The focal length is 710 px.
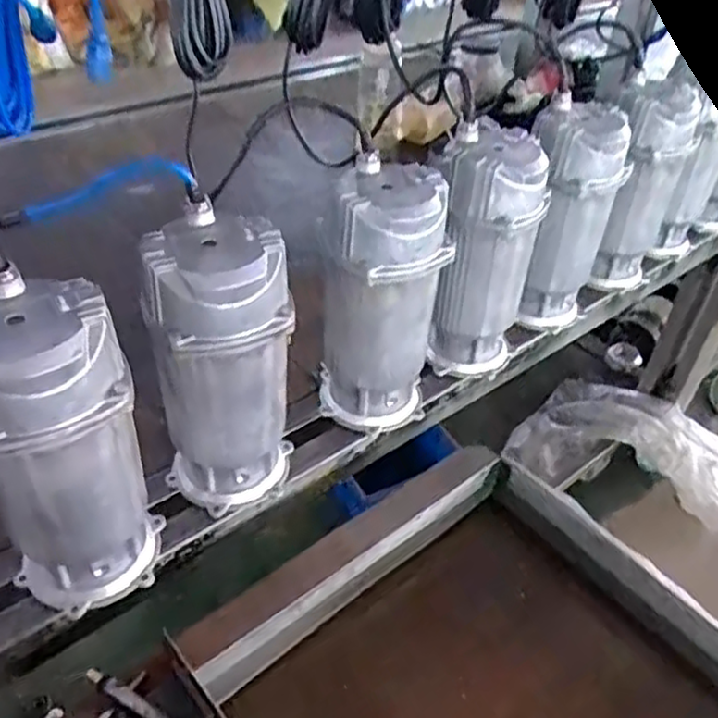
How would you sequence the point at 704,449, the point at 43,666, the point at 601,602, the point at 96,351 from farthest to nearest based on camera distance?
the point at 704,449
the point at 601,602
the point at 43,666
the point at 96,351

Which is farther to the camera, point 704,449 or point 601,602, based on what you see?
point 704,449

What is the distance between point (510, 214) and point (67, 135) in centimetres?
115.6

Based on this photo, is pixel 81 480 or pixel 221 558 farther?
pixel 221 558

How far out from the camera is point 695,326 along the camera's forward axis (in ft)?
5.616

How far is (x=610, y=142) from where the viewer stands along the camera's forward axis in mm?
865

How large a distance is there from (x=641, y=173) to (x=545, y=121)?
17.9cm

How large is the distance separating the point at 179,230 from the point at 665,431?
1.458m

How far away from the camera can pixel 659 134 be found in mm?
968

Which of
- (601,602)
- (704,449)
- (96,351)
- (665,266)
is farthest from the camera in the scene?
(704,449)

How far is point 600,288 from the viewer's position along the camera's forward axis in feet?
3.668

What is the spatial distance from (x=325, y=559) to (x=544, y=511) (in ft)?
0.883

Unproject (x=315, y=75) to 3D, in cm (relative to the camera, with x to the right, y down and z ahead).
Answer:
(-10.5, -67.7, 170.0)

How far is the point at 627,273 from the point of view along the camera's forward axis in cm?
113.4

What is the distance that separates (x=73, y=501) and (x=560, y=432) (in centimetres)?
146.0

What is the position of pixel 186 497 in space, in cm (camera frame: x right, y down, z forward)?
(-18.9, 15.2, 78.1)

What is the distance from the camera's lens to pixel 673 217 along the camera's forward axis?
1.173 meters

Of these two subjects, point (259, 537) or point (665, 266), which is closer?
point (259, 537)

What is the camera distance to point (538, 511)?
2.703 feet

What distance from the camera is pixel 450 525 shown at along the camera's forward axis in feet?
2.852

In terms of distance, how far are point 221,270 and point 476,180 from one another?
32.7 centimetres

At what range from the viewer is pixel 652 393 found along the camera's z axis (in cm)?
181.7

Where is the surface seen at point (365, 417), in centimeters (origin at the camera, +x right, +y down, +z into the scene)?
(0.8, 7.1, 86.4)
